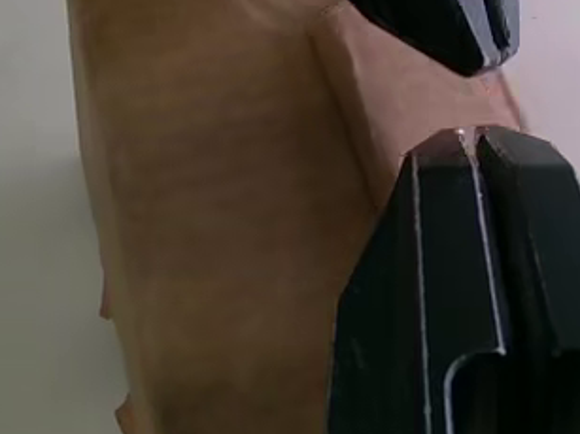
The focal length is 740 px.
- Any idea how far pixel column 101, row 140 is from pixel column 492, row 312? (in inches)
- 2.8 in
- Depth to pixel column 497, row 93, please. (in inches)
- 5.1 in
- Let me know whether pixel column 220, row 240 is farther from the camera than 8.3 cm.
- yes
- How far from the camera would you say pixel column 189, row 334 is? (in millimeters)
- 102 mm
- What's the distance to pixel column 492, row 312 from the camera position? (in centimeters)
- 6.4 cm
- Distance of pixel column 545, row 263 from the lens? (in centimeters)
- 6.7 cm
